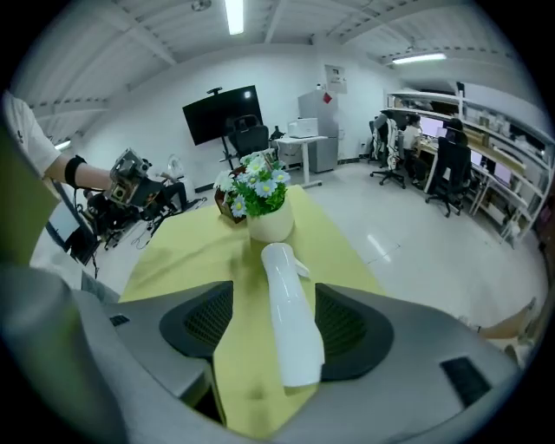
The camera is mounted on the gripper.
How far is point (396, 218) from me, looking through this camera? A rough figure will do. 47 in
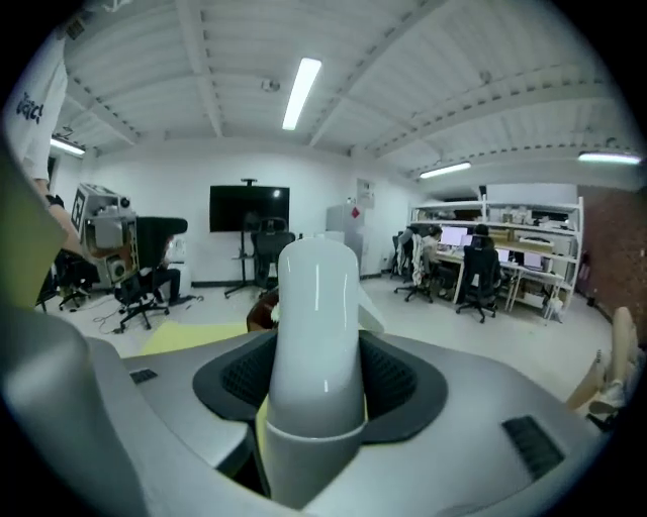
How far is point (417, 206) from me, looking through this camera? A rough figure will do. 134 in
